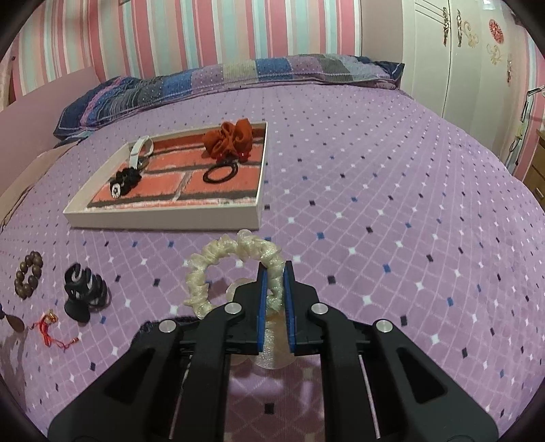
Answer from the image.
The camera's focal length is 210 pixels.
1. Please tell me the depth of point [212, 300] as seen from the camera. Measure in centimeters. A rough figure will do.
16 cm
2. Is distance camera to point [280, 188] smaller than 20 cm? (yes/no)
No
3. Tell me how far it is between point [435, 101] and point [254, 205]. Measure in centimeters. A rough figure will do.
145 cm
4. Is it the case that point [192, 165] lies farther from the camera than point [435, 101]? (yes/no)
No
